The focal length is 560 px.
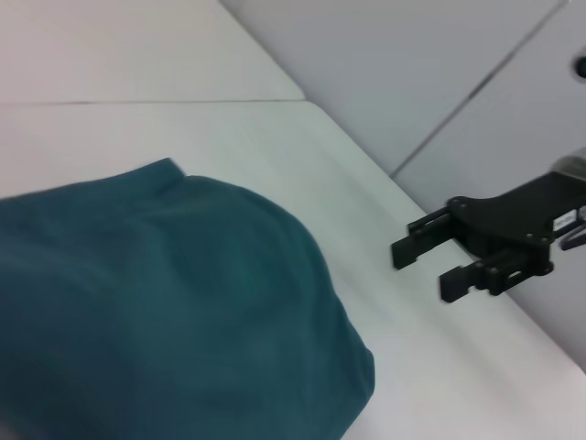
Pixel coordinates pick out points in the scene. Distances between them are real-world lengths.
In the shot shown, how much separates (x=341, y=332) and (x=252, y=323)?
84 mm

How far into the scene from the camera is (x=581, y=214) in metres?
0.41

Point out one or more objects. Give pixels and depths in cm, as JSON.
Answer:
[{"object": "shirt", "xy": [174, 311], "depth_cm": 37.6}]

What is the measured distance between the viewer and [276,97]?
781 mm

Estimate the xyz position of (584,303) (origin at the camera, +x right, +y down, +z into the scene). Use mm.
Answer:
(405, 108, 766)

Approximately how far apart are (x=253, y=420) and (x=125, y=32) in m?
0.46

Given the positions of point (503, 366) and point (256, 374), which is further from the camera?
point (503, 366)

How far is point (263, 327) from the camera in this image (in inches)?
16.42

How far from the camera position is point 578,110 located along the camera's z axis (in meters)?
0.70

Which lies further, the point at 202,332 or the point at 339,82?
the point at 339,82

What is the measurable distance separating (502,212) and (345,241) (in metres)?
0.22

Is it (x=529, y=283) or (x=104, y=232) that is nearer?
(x=104, y=232)

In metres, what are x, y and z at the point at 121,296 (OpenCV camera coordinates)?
(-0.105, 0.046, 0.356)

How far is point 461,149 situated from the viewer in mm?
792

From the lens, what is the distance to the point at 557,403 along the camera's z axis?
649 mm

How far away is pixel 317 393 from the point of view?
0.41m

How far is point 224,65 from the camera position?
740mm

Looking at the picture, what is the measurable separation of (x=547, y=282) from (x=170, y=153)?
56.5 centimetres
